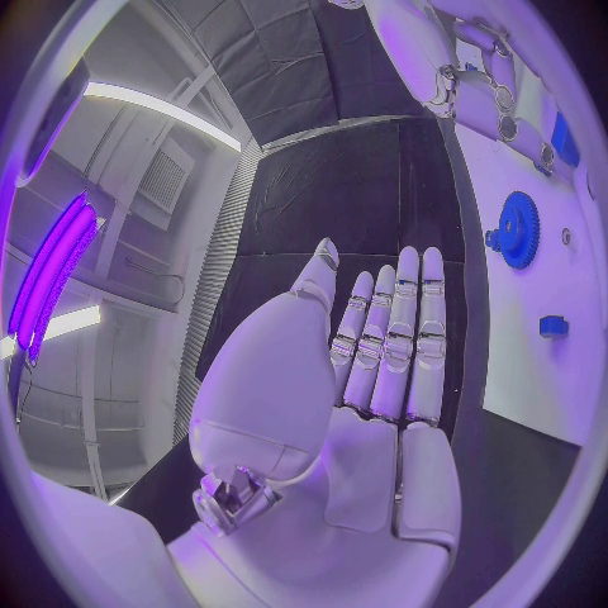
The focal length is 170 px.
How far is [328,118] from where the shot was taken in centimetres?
93.6

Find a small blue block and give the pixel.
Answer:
[552, 324]

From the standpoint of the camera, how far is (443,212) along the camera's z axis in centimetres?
53.4

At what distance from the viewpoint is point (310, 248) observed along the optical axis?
841 millimetres

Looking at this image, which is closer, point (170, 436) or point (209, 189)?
point (170, 436)

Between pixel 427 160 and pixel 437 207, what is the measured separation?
245mm

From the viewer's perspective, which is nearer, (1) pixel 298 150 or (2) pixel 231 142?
(1) pixel 298 150

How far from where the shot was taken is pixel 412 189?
622 millimetres

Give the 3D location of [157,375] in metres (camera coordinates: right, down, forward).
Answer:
(-1.435, 0.544, 1.249)

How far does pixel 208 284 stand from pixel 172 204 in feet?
3.14

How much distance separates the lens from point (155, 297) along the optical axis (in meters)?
1.32

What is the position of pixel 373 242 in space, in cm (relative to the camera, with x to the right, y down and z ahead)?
(28.5, -21.5, 68.6)

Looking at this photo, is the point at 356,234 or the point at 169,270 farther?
the point at 169,270

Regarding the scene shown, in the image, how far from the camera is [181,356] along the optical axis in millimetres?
1260

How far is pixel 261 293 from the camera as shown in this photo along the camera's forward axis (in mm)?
943

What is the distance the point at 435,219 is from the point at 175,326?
202.1 centimetres

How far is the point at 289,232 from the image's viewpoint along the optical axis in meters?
0.94

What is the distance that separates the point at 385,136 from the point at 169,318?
209.7 centimetres
